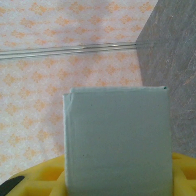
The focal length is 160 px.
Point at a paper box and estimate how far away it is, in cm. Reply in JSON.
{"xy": [117, 143], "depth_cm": 6.1}
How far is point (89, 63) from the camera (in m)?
0.83
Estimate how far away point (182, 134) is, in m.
0.52
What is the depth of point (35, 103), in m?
0.76
